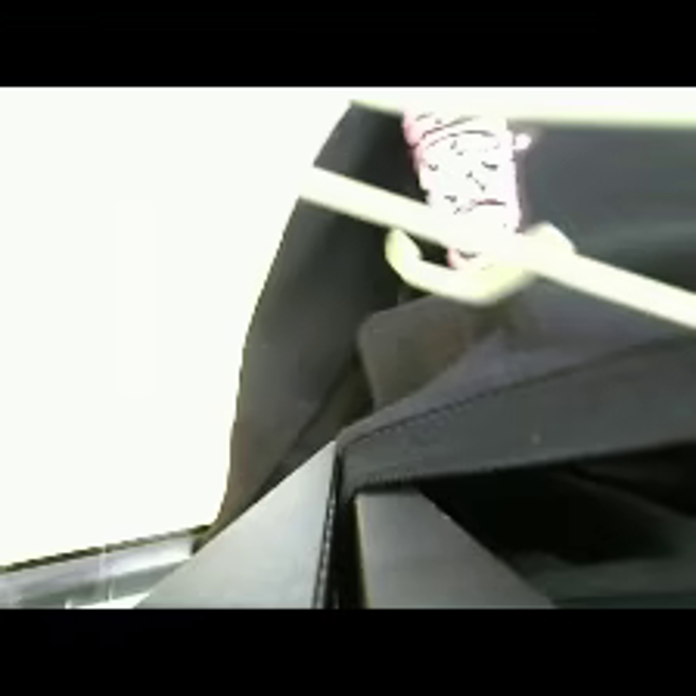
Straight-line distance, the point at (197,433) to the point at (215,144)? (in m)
0.158 m
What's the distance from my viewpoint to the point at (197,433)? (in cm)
41.9 cm
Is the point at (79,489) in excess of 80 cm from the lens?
no
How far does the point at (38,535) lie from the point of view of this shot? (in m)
0.413 m
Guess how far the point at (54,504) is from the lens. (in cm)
41.1 cm
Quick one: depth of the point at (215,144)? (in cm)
38.9 cm
